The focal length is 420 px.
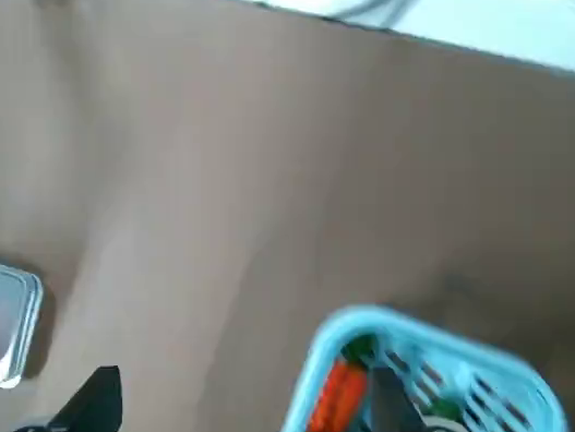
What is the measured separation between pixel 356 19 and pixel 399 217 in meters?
0.243

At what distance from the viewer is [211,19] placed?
52.8 centimetres

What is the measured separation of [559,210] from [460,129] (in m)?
0.139

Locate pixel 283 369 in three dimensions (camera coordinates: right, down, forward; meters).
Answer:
(-0.006, 0.183, 0.499)

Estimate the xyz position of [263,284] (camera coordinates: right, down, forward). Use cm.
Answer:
(-2.9, 8.2, 50.6)

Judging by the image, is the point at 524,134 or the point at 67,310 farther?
the point at 67,310

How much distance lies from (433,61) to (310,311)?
32.5cm

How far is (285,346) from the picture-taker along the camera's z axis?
0.500 meters

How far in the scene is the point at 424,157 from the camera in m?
0.493

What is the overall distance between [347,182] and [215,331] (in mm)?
239

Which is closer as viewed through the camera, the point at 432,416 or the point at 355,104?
the point at 432,416

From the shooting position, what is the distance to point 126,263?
0.526 m

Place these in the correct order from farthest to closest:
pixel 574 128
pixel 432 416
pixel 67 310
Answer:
pixel 67 310 → pixel 574 128 → pixel 432 416

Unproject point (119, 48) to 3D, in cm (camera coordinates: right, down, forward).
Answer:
(-21.8, -21.7, 54.0)

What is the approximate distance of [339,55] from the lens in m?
0.509

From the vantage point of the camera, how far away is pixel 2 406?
1.756 ft

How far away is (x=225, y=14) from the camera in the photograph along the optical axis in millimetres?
526

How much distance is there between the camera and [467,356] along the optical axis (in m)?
0.336

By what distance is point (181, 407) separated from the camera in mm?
510

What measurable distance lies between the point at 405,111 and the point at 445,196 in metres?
0.109

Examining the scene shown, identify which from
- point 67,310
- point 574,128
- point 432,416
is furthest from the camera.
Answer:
point 67,310

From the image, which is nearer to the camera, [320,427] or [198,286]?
[320,427]

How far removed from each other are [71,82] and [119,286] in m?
0.275
